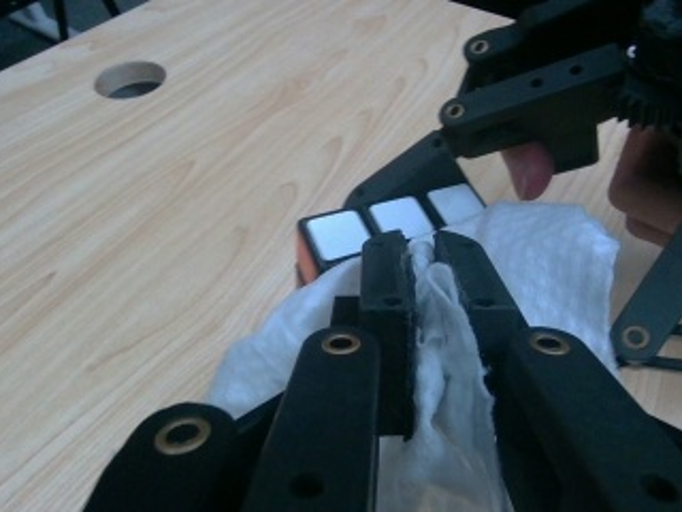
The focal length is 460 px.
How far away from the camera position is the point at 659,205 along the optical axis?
139 millimetres

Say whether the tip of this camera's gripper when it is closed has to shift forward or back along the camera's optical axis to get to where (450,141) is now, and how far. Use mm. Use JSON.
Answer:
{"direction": "forward", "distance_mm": 26}

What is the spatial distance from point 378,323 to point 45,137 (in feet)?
1.030

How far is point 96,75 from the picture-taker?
0.353m

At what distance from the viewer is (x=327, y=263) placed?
114 mm

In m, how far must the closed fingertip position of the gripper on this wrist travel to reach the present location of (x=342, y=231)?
0.026

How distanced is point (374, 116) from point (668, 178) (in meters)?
0.208

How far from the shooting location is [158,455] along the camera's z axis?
0.057 meters

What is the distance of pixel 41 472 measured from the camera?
18.4 cm

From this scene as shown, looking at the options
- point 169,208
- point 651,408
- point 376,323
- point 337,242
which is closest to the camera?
point 376,323

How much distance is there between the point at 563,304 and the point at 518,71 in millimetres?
88

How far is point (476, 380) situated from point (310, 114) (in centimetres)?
27.4

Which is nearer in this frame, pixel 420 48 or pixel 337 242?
pixel 337 242

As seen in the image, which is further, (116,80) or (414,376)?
(116,80)

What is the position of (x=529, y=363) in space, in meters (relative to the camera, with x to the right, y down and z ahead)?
(0.027, 0.016, 0.065)

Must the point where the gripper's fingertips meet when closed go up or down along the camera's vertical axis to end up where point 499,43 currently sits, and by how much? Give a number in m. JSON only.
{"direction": "up", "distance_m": 0.074}

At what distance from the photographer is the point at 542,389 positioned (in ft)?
0.197

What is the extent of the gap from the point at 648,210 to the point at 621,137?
0.619 ft

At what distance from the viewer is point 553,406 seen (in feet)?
0.186

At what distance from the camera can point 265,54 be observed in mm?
367

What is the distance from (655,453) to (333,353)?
43 millimetres

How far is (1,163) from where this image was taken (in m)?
0.296

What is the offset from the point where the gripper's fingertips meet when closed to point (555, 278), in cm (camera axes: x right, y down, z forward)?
(2.6, -0.3, -2.0)

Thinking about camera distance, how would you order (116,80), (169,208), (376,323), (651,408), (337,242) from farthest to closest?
(116,80), (169,208), (651,408), (337,242), (376,323)

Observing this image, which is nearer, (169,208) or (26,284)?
(26,284)

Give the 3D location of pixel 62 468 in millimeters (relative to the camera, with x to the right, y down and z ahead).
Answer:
(-106, 82, 185)

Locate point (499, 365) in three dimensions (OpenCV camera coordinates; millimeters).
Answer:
(27, 18, 76)
